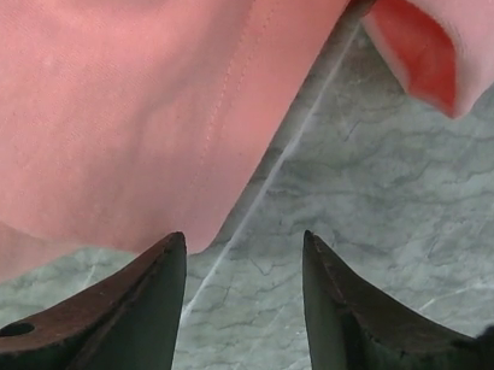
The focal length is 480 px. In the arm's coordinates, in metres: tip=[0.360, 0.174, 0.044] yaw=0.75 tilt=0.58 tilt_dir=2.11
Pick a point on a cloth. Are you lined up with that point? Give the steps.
Cloth: at (87, 68)
Going straight down, the gripper lands at: (235, 213)
Offset right in the picture ≈ -0.037 m
Offset up in the picture ≈ 0.055 m
Picture right, in the arm's axes = (cos(yaw), sin(yaw)) = (cos(0.75), sin(0.75)) = (0.732, 0.682)
Picture up, in the arm's axes = (-sin(yaw), cos(yaw)) = (-0.682, 0.732)
Move = offset right × picture right + offset up × picture up = -0.037 × (0.732, 0.682) + 0.055 × (-0.682, 0.732) = (-0.065, 0.015) m
Goal = tip + move = (0.360, 0.174) + (-0.065, 0.015) = (0.295, 0.189) m
Distance to move = √((-0.065)² + 0.015²) = 0.067 m
Lined up (within 0.02 m)? 0.067 ≥ 0.02, so no
